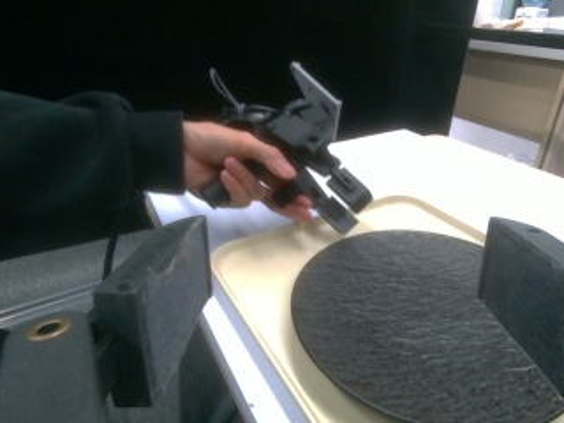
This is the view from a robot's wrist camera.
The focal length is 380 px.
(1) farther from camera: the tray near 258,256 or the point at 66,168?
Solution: The tray near 258,256
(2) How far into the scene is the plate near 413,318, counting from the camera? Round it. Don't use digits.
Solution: Twenty-eight centimetres
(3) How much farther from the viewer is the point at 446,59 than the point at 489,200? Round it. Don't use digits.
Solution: Fifty-two centimetres
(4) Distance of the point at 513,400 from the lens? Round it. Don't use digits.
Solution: Twenty-one centimetres
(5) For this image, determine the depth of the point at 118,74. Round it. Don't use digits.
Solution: Seventy-eight centimetres
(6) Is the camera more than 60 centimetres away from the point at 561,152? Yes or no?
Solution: Yes
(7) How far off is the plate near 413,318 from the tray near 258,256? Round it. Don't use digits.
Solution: Sixteen centimetres
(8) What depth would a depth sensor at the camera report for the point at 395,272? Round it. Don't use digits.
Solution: Thirty-two centimetres
